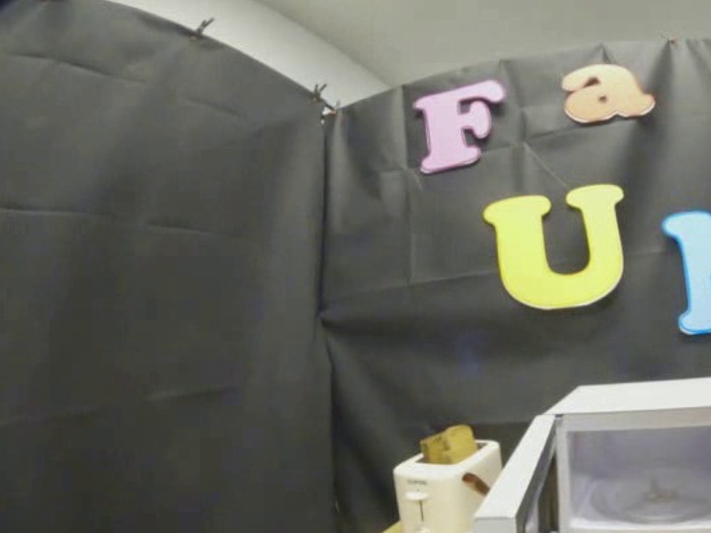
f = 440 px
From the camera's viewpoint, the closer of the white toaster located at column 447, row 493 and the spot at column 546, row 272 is the white toaster located at column 447, row 493.
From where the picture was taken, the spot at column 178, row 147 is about 107.2 centimetres away.
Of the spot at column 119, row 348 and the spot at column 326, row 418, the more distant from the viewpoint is the spot at column 326, row 418.
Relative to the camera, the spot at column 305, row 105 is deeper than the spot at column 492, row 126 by 31.2 centimetres.
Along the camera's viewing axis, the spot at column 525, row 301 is 97.1 centimetres out.
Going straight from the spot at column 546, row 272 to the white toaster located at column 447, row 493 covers 64.1 centimetres.
